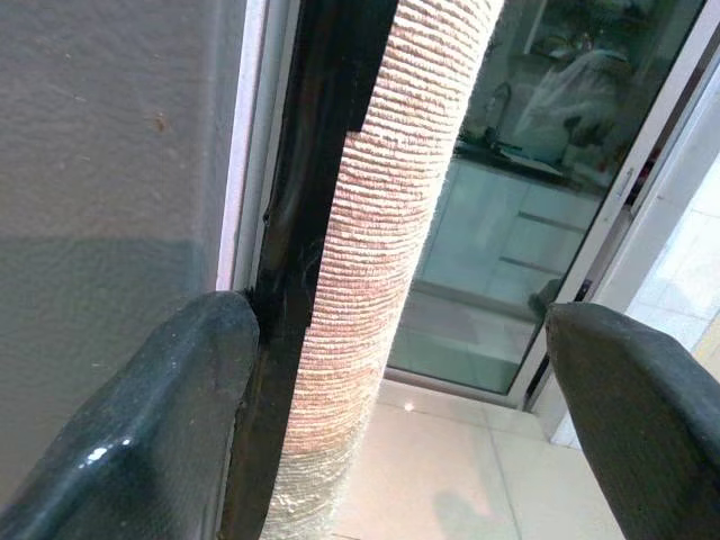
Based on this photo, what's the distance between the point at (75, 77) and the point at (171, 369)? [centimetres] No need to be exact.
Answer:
5 centimetres
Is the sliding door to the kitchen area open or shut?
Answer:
Looks mostly shut
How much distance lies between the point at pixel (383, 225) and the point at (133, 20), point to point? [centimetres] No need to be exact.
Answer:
5 centimetres
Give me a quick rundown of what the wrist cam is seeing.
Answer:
A tilted view of a pale, ribbed, rope-like column next to a black vertical strip, with a dark grey textured surface on the left. Behind it is a framed glass door with light cabinets and a dark countertop visible through it, and a light tiled floor in front. Two dark gripper fingers come in from the lower left and right.
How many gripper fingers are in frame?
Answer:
There are two gripper fingers in frame.
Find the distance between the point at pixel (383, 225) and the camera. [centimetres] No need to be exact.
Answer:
9 centimetres
